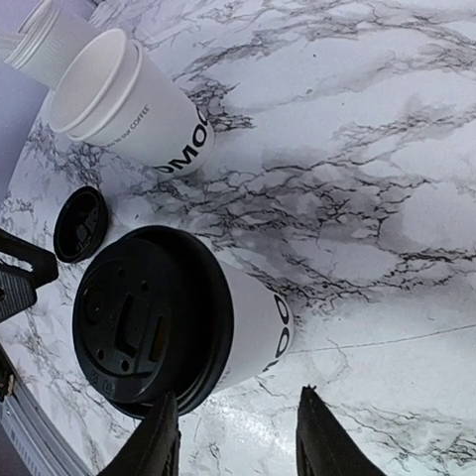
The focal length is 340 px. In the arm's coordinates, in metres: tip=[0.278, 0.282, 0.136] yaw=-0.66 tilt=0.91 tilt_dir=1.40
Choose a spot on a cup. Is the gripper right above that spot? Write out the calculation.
Cup: pixel (170, 319)
Where the gripper would land: (340, 370)
Error right in the image ≈ -0.031 m
Error up in the image ≈ 0.028 m
Image right, in the arm's axes = (cos(yaw), sin(yaw)) = (cos(-0.66), sin(-0.66)) = (0.790, -0.613)
Image up, in the arm's axes = (-sin(yaw), cos(yaw)) = (0.613, 0.790)
Move = error right × image right + error up × image up = -0.031 × (0.790, -0.613) + 0.028 × (0.613, 0.790) = (-0.007, 0.041) m
Goal = tip + move = (0.278, 0.282) + (-0.007, 0.041) = (0.271, 0.323) m
Distance to move = √((-0.007)² + 0.041²) = 0.042 m
Lined up (within 0.02 m)? 0.042 ≥ 0.02, so no
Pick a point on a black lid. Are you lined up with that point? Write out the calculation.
Black lid: pixel (81, 222)
Where the gripper would land: (340, 370)
Error right in the image ≈ -0.284 m
Error up in the image ≈ 0.153 m
Image right, in the arm's axes = (cos(yaw), sin(yaw)) = (cos(-0.66), sin(-0.66)) = (0.790, -0.613)
Image up, in the arm's axes = (-sin(yaw), cos(yaw)) = (0.613, 0.790)
Move = error right × image right + error up × image up = -0.284 × (0.790, -0.613) + 0.153 × (0.613, 0.790) = (-0.131, 0.295) m
Goal = tip + move = (0.278, 0.282) + (-0.131, 0.295) = (0.147, 0.577) m
Distance to move = √((-0.131)² + 0.295²) = 0.323 m
Lined up (within 0.02 m)? 0.323 ≥ 0.02, so no
